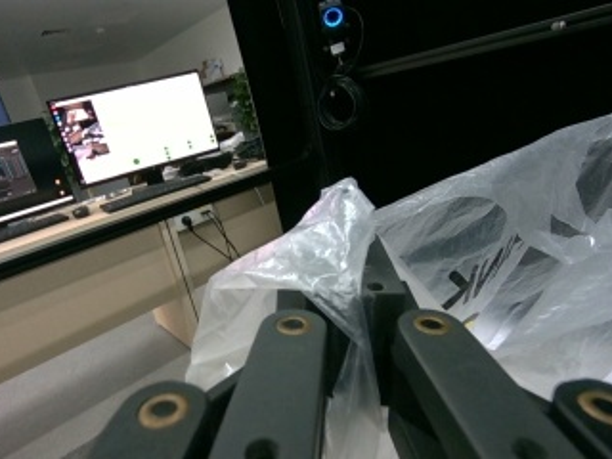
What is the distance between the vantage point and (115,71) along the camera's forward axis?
480.8cm

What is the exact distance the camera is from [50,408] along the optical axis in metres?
1.710

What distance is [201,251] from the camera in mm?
1709

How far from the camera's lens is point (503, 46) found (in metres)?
0.937

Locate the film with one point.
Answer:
(519, 238)

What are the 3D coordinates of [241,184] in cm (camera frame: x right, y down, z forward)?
(-20.7, -14.5, 133.9)

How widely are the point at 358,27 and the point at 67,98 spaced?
3.700 feet

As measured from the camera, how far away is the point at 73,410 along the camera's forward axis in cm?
167.4

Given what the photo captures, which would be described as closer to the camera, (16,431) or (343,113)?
(343,113)

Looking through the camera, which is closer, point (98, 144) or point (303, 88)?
point (303, 88)

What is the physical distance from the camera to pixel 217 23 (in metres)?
4.602

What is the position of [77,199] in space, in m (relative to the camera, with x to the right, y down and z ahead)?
(-0.952, -0.123, 1.712)

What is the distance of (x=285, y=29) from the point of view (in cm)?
129.4

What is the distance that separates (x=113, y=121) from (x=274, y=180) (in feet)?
2.439

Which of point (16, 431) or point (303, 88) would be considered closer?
point (303, 88)

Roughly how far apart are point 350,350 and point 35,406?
7.024 ft

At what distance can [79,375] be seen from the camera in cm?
190.5

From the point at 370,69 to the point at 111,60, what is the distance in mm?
4469
